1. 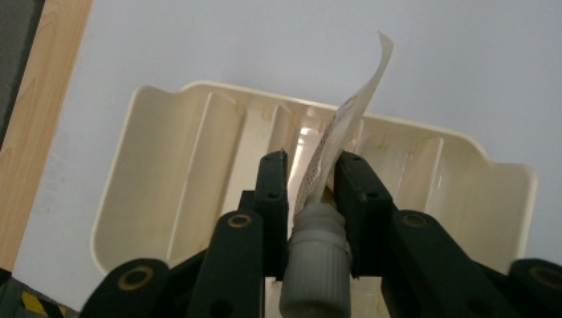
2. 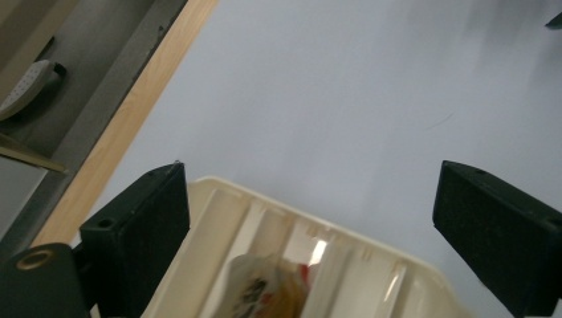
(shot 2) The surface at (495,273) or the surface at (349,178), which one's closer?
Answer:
surface at (495,273)
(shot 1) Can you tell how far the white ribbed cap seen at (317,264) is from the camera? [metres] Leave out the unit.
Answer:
0.076
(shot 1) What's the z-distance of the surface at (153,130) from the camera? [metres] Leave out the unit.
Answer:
0.200
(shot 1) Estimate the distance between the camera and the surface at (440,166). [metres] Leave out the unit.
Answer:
0.230
